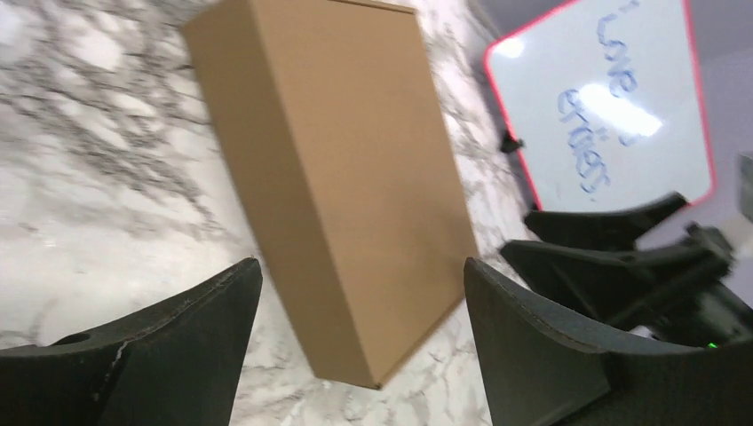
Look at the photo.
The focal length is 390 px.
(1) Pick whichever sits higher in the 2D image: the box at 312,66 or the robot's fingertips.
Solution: The box at 312,66
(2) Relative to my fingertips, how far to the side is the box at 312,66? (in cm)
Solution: Left by 3.4 cm
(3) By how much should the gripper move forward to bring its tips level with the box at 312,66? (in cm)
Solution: 14.5 cm
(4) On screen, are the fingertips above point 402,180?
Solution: No
